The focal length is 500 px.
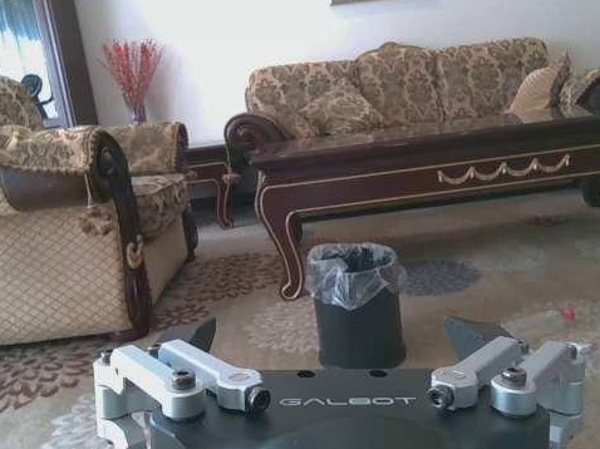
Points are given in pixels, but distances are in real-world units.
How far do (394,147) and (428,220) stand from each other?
3.559ft

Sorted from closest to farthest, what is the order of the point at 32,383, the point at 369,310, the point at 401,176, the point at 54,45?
the point at 369,310 < the point at 32,383 < the point at 401,176 < the point at 54,45

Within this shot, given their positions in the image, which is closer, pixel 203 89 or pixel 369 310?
pixel 369 310

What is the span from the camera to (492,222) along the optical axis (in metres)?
2.390

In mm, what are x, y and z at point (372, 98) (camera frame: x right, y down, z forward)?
(491, -857, 3325)

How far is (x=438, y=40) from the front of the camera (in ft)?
11.665

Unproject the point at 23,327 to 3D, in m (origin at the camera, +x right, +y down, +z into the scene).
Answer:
(-0.844, 0.315, 1.517)

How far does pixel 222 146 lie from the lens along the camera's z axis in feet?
9.286

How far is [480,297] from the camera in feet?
5.103

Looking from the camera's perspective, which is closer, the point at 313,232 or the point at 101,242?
the point at 101,242

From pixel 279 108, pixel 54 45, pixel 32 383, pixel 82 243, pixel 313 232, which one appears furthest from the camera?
pixel 54 45

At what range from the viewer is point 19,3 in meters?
3.115

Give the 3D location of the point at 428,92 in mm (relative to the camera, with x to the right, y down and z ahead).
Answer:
(876, -902, 3322)

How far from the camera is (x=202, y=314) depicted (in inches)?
68.20

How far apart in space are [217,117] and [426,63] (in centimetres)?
153.4

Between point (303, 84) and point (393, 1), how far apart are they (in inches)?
37.27

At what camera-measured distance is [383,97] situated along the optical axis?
331.9 cm

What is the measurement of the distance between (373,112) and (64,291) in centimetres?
226.9

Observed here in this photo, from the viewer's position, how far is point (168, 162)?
85.60 inches

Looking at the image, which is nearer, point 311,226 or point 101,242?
point 101,242

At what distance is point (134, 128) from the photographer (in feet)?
7.313

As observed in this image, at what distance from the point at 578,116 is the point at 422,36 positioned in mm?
2133

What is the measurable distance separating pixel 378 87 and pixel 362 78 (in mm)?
127
